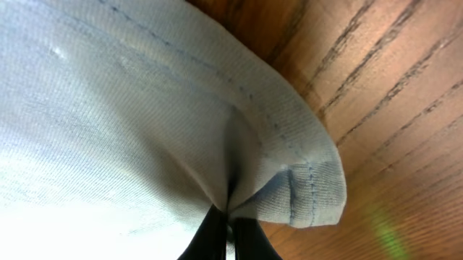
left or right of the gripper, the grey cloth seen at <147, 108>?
Left.
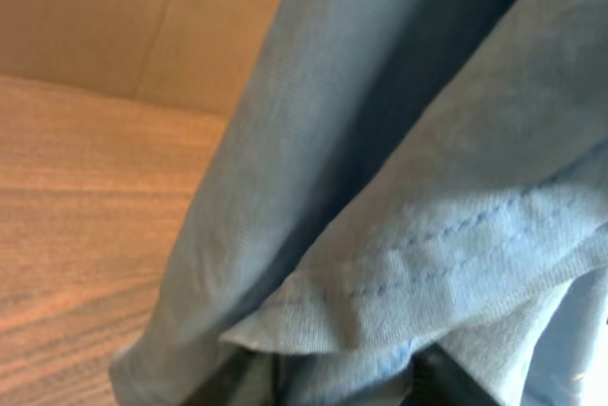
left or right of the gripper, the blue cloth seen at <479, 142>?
Right.
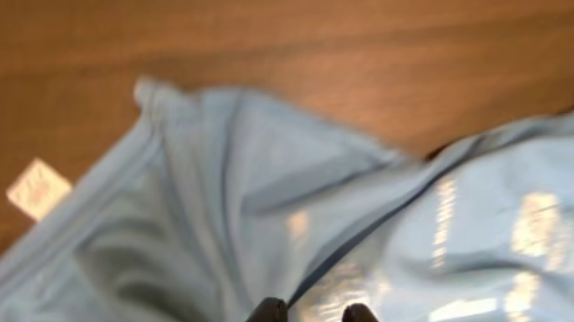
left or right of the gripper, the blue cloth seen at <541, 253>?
Right.
